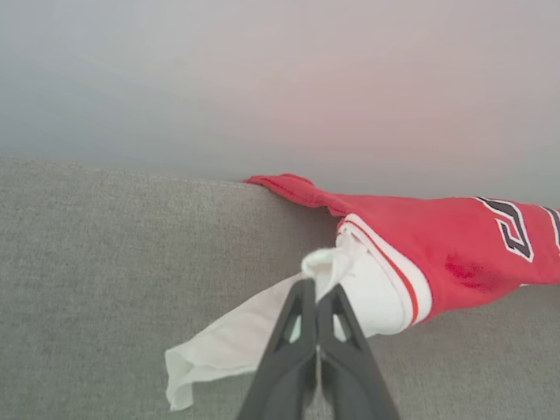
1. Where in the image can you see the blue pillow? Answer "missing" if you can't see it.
missing
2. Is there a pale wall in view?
Yep
